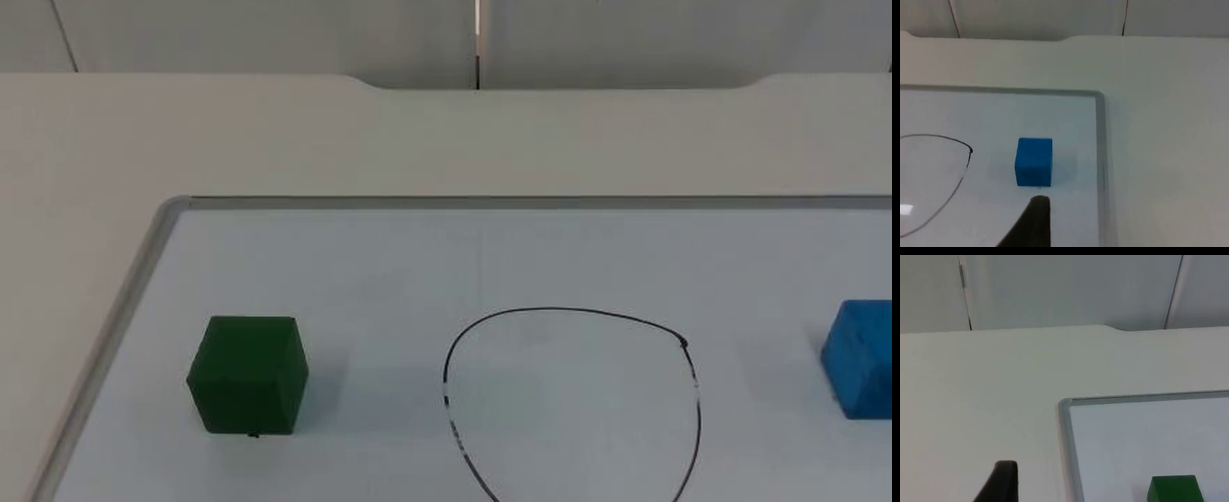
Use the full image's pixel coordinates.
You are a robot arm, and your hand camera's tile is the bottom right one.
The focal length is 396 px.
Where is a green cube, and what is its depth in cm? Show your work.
Pixel: (1176, 498)
Endpoints: (1147, 500), (1204, 500)
Apparent size = 1204 - 1147 = 57 px
Real size ≈ 6.5 cm
Depth = focal length × real size / apparent size = 396 × 6.5 / 57 = 45.2 cm
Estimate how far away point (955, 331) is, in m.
0.789
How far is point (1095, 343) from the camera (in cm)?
74.7
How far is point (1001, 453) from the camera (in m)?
0.560
